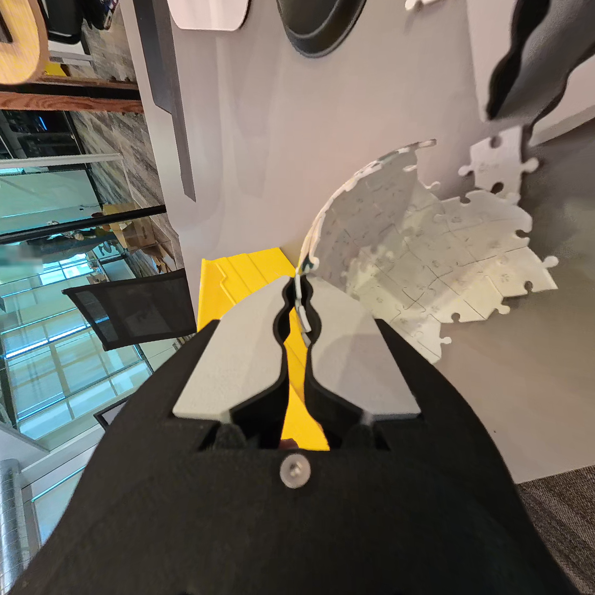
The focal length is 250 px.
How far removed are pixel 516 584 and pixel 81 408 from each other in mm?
6043

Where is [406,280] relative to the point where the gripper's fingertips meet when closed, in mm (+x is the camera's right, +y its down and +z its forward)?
(82, -2, 45)

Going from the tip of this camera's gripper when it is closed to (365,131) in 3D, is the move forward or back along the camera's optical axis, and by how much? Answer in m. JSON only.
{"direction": "forward", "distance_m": 0.049}

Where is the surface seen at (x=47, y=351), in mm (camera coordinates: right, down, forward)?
(-4913, 1068, 4901)

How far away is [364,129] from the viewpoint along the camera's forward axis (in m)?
0.191

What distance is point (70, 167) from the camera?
196.80 inches

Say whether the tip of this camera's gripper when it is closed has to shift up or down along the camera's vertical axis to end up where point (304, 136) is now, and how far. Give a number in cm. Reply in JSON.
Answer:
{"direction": "up", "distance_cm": 14.1}

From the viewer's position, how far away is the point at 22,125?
4524 millimetres

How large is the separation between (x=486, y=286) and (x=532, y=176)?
6.4 cm

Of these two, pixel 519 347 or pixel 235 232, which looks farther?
pixel 235 232

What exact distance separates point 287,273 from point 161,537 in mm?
279

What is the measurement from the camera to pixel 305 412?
407 mm

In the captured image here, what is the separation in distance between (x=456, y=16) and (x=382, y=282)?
0.151 metres

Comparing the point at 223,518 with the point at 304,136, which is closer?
the point at 223,518

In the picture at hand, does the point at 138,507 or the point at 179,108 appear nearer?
the point at 138,507

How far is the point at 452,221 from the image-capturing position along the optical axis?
15.8 cm

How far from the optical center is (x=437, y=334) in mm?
175

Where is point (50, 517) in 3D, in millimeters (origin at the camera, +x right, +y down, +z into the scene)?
(-3431, 3052, 3470)

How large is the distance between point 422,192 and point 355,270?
6.5 centimetres

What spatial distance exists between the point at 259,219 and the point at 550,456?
0.364m

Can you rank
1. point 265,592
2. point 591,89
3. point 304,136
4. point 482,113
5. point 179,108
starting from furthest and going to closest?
point 179,108, point 304,136, point 482,113, point 591,89, point 265,592

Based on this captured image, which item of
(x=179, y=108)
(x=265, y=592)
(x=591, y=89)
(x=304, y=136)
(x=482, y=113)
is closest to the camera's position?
(x=265, y=592)

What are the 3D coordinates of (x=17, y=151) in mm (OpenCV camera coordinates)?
(-5127, -2681, 4571)

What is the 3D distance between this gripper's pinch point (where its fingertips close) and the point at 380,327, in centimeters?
6.4

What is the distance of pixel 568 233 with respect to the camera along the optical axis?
13.4cm

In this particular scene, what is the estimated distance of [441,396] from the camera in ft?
0.219

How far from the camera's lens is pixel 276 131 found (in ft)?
0.843
